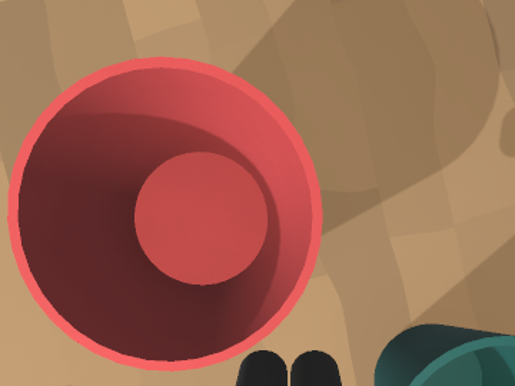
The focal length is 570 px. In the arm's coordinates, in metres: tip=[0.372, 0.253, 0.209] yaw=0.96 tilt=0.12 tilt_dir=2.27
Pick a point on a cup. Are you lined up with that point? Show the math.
Cup: pixel (165, 213)
Going straight down, the gripper lands at: (281, 313)
Gap right in the picture ≈ -0.051 m
Gap up in the picture ≈ 0.043 m
Picture right, in the arm's axes = (cos(yaw), sin(yaw)) = (cos(0.96), sin(0.96)) = (0.574, 0.819)
Picture up, in the arm's axes = (-sin(yaw), cos(yaw)) = (-0.819, 0.574)
Move = gap right * picture right + gap up * picture up = -0.051 * (0.574, 0.819) + 0.043 * (-0.819, 0.574) = (-0.064, -0.017) m
Target = tip + move = (0.372, 0.253) + (-0.064, -0.017) = (0.308, 0.236) m
Distance to move = sqrt((-0.064)^2 + (-0.017)^2) = 0.066 m
Lined up (within 0.02 m)? 0.066 >= 0.02, so no
